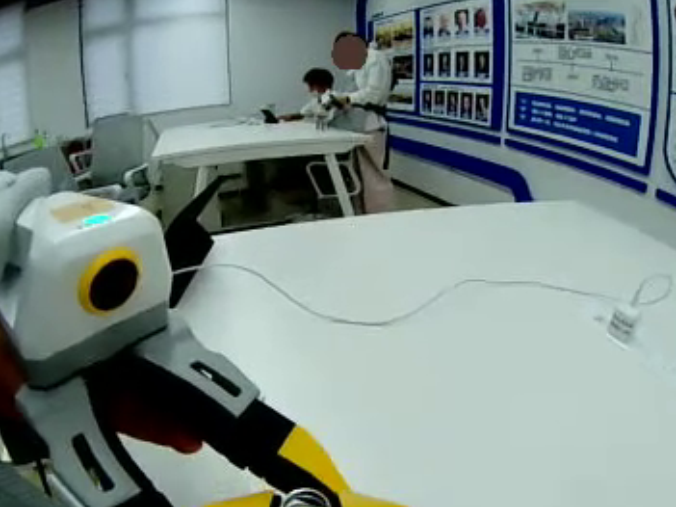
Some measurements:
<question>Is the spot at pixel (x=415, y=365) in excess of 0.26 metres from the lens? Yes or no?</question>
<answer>yes</answer>
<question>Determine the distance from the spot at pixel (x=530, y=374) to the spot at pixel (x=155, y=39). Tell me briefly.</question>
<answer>Around 4.53 metres, point to point.</answer>
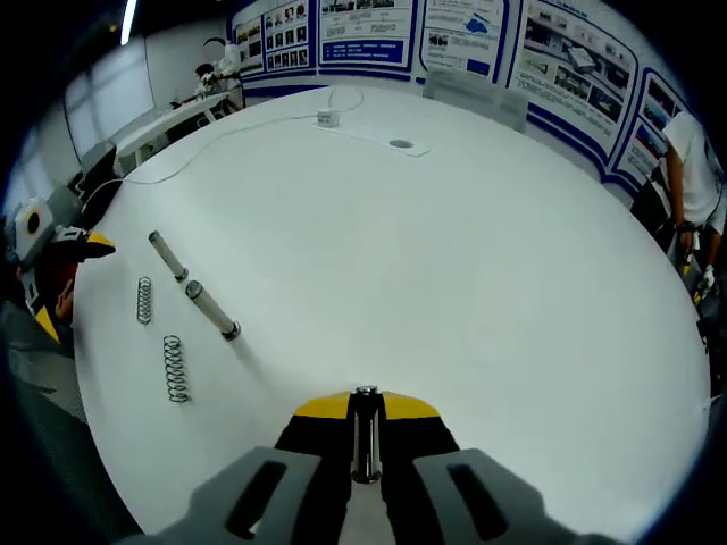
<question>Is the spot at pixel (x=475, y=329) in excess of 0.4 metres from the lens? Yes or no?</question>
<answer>no</answer>
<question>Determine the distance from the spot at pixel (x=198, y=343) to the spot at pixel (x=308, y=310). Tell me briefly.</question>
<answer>Around 0.10 metres, point to point.</answer>
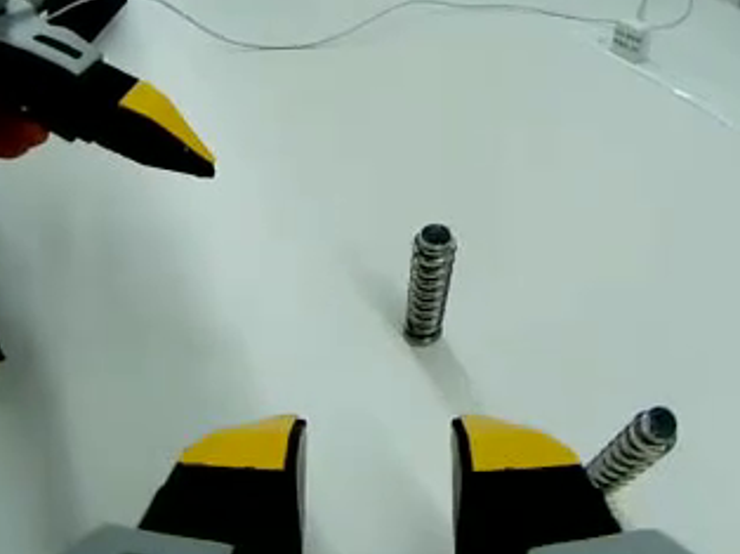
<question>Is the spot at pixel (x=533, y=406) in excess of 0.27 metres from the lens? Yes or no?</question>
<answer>no</answer>
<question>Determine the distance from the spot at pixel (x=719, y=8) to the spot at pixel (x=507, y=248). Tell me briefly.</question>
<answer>Around 0.84 metres, point to point.</answer>
